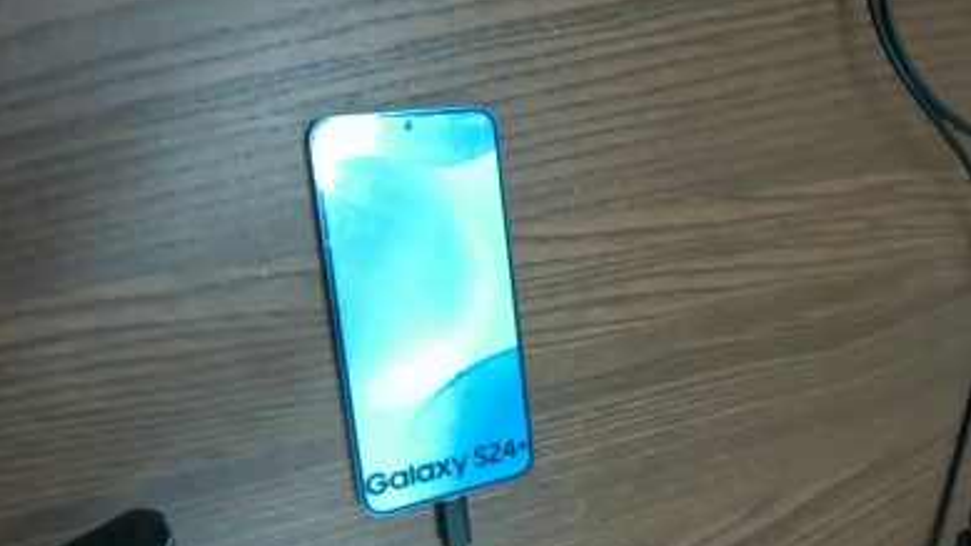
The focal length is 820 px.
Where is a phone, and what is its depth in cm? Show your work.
Position in the image: (405, 165)
Edges: (399, 113), (442, 497)
Span in pixels = √((442 - 399)² + (497 - 113)²) = 386 px
True span ≈ 15.6 cm
Distance = focal length × true span / span in pixels = 820 × 15.6 / 386 = 33.1 cm
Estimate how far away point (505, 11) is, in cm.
34.0
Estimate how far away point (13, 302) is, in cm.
26.8
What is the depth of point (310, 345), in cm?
31.3
